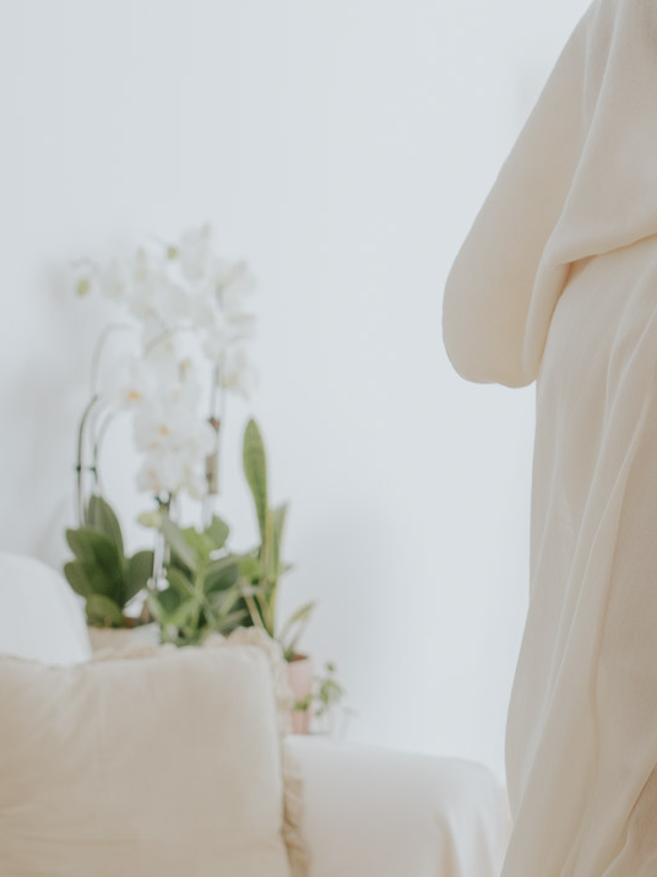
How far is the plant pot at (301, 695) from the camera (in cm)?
368.4
